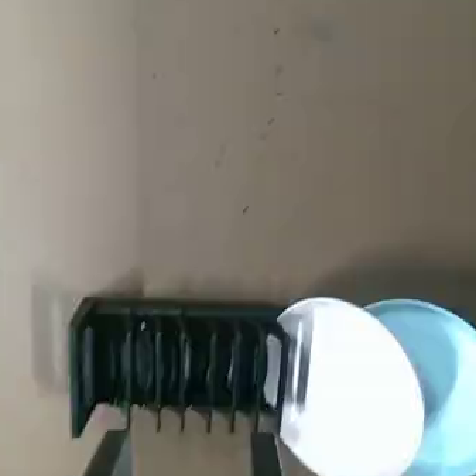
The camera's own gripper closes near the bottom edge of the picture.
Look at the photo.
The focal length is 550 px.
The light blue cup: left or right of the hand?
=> For the light blue cup, it's right.
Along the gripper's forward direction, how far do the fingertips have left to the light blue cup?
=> Estimated 0.357 m.
